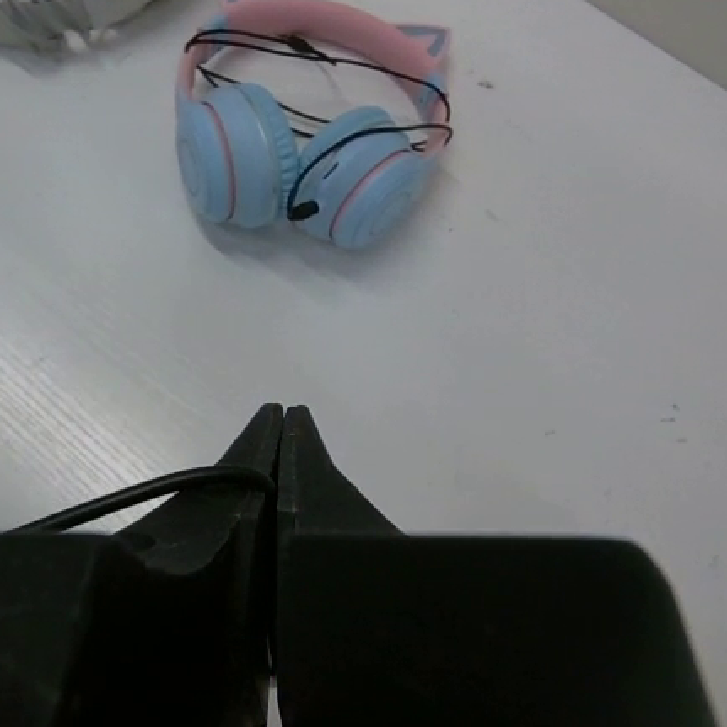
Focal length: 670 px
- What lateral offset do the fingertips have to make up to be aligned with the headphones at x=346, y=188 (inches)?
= 1.0 right
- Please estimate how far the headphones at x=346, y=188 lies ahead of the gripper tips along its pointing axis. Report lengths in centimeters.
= 21.1
